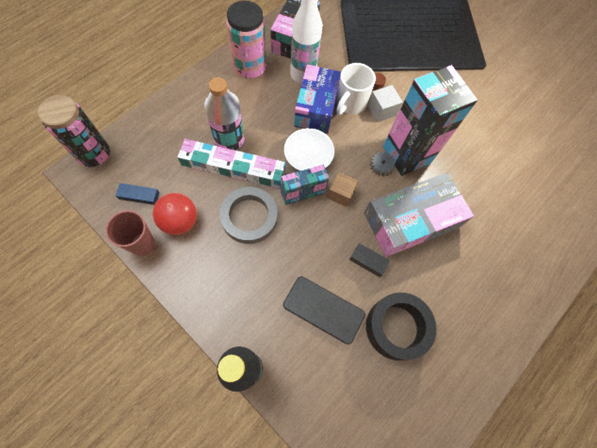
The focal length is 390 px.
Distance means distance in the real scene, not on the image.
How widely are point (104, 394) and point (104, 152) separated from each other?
0.944 meters

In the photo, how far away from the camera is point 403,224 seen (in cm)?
72.2

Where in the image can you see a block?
(137,194)

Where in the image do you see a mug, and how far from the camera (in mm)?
(356,81), 876 mm

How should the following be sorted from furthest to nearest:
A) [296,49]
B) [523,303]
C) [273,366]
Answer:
[296,49] → [523,303] → [273,366]

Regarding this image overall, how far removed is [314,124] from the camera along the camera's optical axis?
0.835m

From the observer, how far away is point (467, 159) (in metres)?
0.852

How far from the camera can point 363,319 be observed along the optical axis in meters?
0.713

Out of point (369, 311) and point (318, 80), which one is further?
point (318, 80)

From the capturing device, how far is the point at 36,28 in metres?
1.862

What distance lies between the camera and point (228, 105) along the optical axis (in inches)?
27.47

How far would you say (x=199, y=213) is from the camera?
77.8cm

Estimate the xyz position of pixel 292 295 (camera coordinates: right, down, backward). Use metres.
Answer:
(-0.011, 0.131, -0.721)

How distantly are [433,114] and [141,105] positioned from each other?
0.610m

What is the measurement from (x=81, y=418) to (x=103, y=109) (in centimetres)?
123.2

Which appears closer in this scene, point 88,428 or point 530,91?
point 530,91

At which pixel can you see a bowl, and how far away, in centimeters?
(309, 149), 83.7 centimeters

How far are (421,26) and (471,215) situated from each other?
0.521 m

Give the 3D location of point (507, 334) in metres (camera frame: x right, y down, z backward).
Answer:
(0.385, 0.204, -0.724)

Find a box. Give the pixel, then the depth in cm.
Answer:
(417, 214), 73.1 cm

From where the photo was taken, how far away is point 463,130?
878 mm
